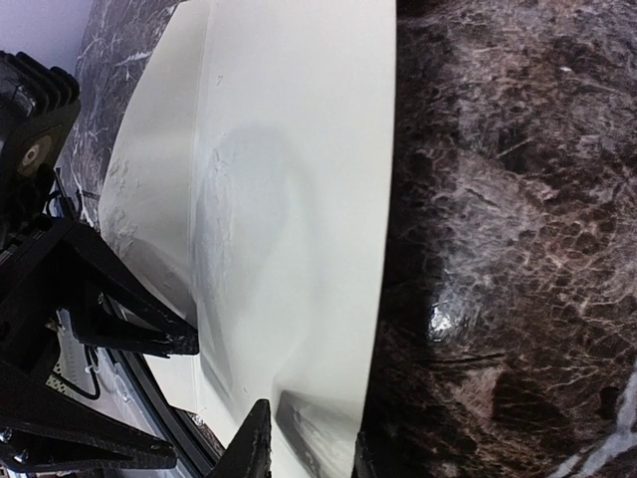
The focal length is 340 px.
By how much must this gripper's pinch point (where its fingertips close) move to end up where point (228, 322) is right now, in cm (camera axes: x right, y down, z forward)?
(-3.1, -2.1, 3.2)

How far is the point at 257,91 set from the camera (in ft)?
0.350

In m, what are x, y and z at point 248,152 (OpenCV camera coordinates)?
(-0.020, -0.029, 0.111)

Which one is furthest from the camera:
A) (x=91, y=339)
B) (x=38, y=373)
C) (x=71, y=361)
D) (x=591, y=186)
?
(x=71, y=361)

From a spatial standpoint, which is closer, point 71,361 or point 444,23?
point 444,23

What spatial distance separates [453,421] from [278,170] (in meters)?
0.086

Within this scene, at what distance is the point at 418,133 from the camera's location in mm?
78

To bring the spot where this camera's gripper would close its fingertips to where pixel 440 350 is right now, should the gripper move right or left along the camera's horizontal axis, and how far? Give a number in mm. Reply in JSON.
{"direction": "right", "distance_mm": 32}

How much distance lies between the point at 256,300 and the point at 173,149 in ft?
0.283

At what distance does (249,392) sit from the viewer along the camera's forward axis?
11.9 centimetres

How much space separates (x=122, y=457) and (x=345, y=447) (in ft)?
0.261

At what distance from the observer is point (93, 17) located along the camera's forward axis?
33.5 cm

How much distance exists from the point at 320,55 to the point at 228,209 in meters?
0.062

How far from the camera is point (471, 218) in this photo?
0.234 feet

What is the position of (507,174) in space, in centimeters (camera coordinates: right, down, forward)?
(4.3, -1.4, 6.5)

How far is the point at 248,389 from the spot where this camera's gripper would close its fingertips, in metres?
0.035

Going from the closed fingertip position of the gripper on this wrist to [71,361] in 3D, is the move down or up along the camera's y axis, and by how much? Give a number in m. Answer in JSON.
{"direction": "down", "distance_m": 0.172}

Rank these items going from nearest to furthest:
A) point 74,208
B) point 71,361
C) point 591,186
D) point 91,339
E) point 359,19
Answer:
point 591,186
point 359,19
point 91,339
point 74,208
point 71,361

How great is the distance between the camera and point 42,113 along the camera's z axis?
61mm

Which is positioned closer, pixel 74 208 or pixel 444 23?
pixel 444 23

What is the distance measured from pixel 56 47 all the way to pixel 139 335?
1.624 ft

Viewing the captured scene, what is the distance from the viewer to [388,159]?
0.079 m

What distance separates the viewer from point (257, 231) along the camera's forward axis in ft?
0.359

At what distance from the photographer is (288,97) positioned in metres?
0.097

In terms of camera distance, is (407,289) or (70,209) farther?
(70,209)

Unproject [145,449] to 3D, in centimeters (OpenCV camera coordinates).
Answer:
(-5.4, 7.0, 9.0)

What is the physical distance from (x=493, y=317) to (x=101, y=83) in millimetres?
357
